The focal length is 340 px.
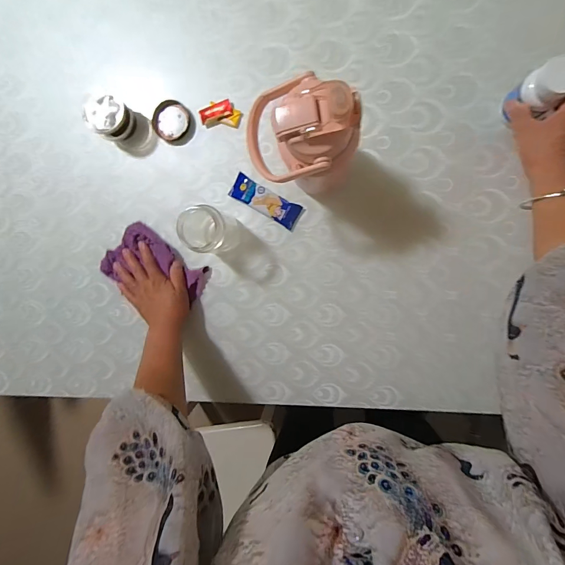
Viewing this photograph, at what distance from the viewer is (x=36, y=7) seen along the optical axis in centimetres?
60.0

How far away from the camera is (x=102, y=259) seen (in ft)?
2.021

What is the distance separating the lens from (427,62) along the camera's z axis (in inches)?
20.38

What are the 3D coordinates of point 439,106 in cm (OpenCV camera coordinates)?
(23.8, -26.8, 52.0)

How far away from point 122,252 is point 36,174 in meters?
0.229

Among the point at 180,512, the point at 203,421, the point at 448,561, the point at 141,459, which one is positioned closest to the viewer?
the point at 448,561

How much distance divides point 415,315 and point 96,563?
0.494m

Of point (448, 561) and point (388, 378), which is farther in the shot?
point (388, 378)

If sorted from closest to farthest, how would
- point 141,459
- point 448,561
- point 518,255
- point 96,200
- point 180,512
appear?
1. point 448,561
2. point 180,512
3. point 141,459
4. point 518,255
5. point 96,200

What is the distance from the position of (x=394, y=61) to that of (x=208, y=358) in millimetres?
575

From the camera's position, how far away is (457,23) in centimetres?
50.7

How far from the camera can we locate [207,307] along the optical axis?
0.598 metres

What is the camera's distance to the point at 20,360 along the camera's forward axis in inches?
26.42

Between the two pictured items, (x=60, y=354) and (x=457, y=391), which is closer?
(x=457, y=391)

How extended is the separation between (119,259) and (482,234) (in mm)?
605

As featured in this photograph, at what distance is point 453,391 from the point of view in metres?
0.550

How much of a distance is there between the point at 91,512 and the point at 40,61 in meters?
0.721

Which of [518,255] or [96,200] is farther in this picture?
[96,200]

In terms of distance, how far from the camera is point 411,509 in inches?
9.96

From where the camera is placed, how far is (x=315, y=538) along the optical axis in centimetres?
26.0

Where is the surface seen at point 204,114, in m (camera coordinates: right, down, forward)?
(-0.128, -0.278, 0.564)

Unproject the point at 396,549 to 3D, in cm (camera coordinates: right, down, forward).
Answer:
(8.0, 18.7, 24.0)

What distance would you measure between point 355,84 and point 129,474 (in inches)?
23.72
